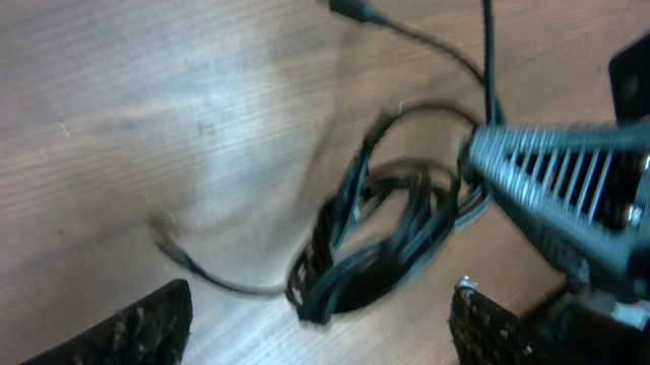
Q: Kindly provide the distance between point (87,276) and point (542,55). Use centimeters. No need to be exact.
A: 51 cm
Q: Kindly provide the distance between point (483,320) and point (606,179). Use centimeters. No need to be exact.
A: 10 cm
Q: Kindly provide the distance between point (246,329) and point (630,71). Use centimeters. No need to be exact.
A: 30 cm
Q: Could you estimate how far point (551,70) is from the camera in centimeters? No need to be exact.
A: 40 cm
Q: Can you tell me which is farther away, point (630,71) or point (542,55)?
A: Point (542,55)
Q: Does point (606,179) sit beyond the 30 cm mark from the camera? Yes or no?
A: No
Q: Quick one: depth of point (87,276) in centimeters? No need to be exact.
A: 22 cm
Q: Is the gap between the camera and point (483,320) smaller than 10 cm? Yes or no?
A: Yes
